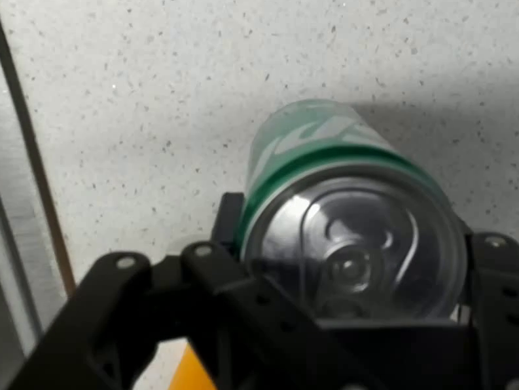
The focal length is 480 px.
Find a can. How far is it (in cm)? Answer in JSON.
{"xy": [351, 233], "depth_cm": 12.0}
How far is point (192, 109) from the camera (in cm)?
25.7
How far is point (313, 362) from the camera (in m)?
0.077
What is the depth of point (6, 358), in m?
0.467
